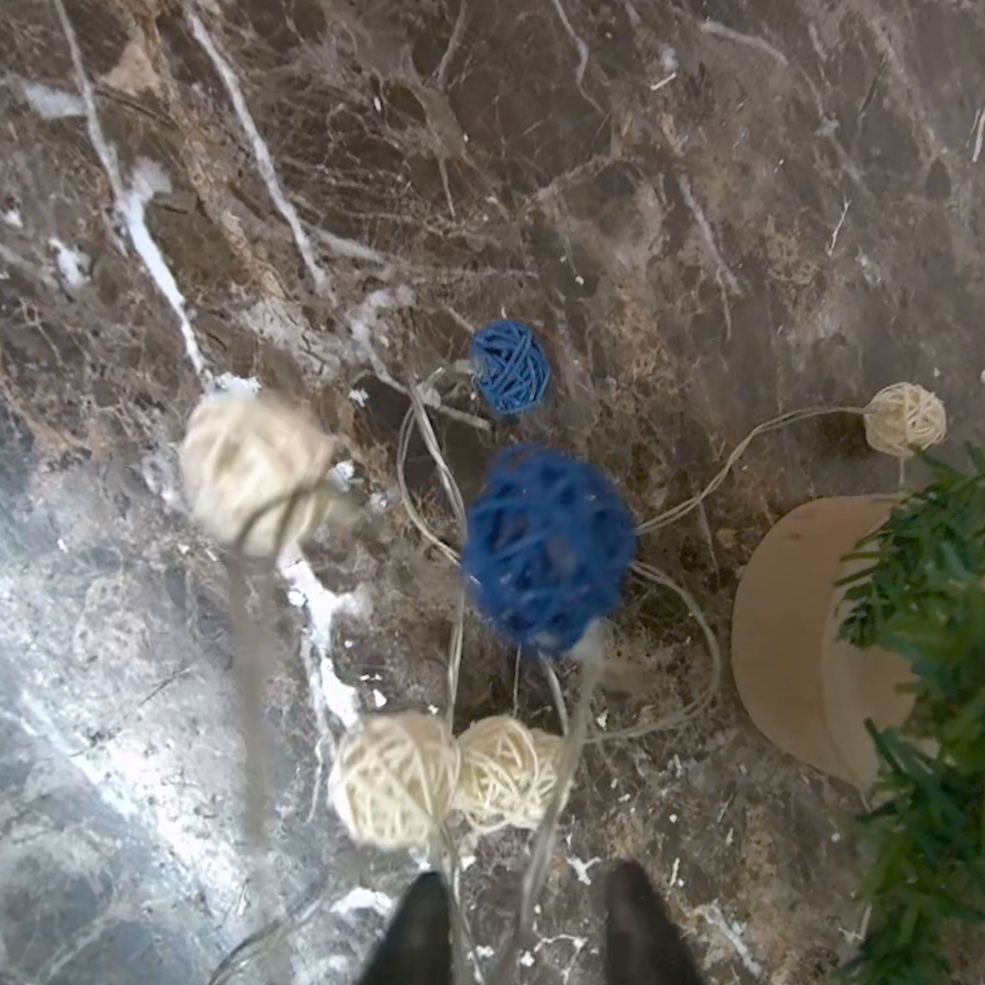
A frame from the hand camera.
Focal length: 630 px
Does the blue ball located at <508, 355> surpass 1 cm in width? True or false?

True.

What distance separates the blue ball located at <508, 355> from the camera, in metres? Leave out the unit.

0.223

